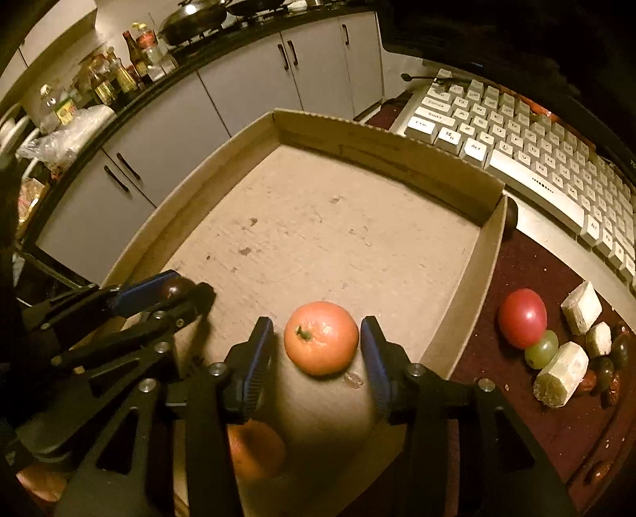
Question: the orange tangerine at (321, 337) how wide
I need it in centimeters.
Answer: 3.4 cm

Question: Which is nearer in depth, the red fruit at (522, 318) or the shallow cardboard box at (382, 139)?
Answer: The red fruit

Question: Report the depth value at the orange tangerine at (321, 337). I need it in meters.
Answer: 0.100 m

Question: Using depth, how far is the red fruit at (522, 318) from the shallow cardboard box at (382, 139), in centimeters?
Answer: 14.2 cm

